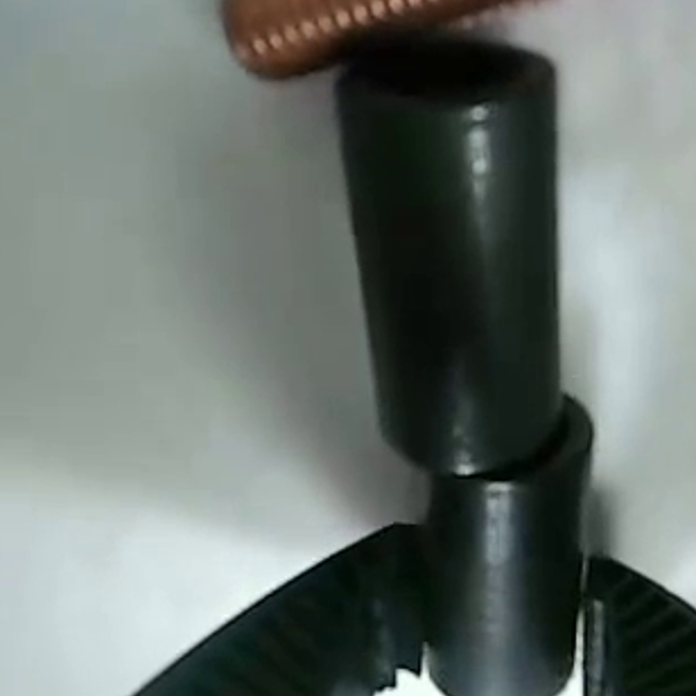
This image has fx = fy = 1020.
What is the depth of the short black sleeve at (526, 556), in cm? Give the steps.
Actual size ≈ 1.8 cm
Edges: (426, 549), (582, 561)
Size in the image = √((582 - 426)² + (561 - 549)²) = 156 px
Distance from the camera = focal length · actual size / size in the image = 1020 · 1.8 / 156 = 11.8 cm
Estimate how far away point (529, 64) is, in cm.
9.4
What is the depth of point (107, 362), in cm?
12.8
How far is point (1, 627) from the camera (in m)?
0.16
